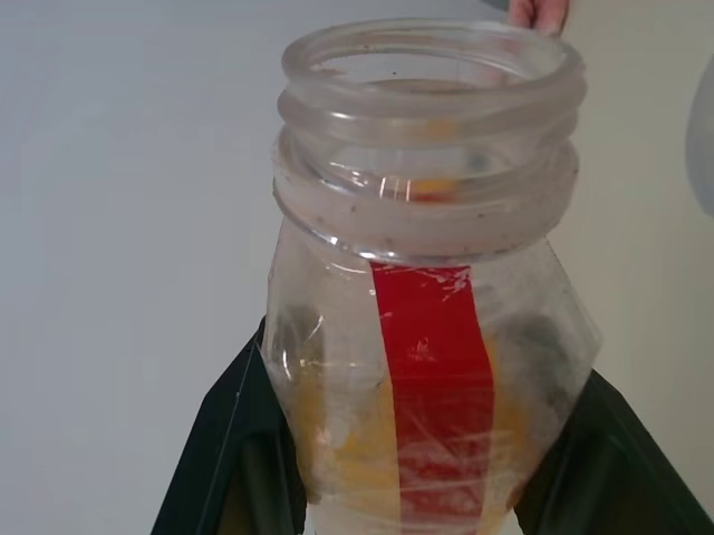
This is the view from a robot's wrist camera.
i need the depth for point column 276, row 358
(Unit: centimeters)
Around 7.0 centimetres.

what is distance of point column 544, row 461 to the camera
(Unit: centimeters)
6.9 centimetres or so.

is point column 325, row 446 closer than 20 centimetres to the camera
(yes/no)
yes

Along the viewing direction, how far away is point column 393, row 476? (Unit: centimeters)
Roughly 6.6 centimetres from the viewpoint.

